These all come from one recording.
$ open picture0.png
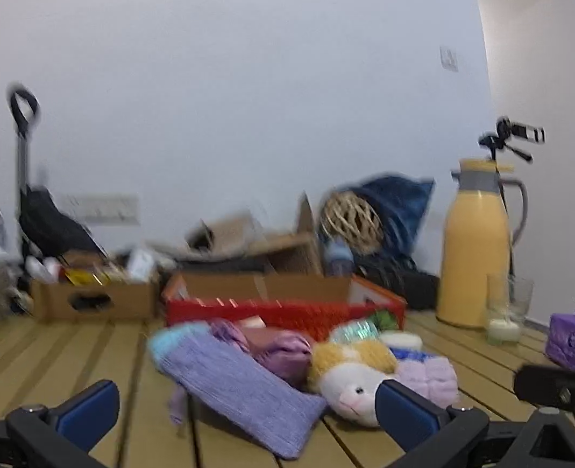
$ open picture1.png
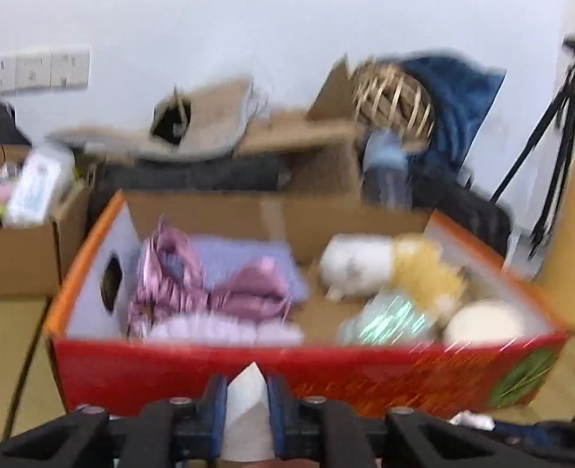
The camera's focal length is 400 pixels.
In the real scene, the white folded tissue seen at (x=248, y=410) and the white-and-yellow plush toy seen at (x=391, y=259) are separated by 9.8 inches, point to point.
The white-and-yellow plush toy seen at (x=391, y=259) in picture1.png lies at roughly 13.9 inches from the camera.
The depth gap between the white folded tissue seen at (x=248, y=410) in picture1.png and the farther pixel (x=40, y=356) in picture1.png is 3.9 inches.
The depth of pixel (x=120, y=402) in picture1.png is 6.5 inches.
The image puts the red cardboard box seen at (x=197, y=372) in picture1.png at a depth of 6.6 inches.
